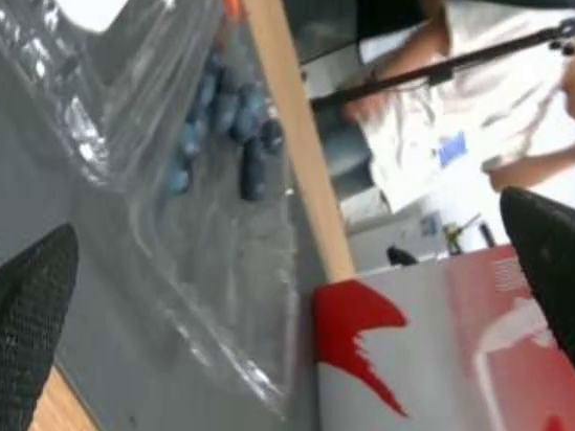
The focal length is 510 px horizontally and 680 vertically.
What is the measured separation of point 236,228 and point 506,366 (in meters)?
0.235

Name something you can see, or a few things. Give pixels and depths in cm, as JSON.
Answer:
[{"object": "takeout bag", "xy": [474, 404], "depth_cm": 44.0}, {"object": "berries", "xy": [235, 131], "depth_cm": 35.0}]

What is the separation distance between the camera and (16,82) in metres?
0.171

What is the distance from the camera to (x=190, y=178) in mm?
296

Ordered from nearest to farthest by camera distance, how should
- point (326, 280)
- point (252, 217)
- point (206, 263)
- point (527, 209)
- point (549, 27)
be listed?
point (527, 209), point (206, 263), point (252, 217), point (326, 280), point (549, 27)

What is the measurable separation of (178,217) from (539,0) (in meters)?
1.074

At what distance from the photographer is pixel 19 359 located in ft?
0.289

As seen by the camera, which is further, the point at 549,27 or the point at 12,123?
the point at 549,27

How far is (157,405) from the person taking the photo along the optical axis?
0.226 meters

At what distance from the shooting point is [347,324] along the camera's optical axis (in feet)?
1.729

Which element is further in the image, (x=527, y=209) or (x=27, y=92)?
(x=27, y=92)

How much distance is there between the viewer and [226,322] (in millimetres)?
314

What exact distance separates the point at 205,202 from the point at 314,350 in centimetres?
25.3

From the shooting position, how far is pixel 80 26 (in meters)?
0.215

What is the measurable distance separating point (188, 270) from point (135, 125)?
6.8cm

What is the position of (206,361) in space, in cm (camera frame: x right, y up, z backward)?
(-4.5, -6.0, -27.9)

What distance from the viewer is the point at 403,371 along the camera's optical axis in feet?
1.570

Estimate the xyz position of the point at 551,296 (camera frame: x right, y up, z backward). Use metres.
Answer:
(0.053, -0.012, -0.107)
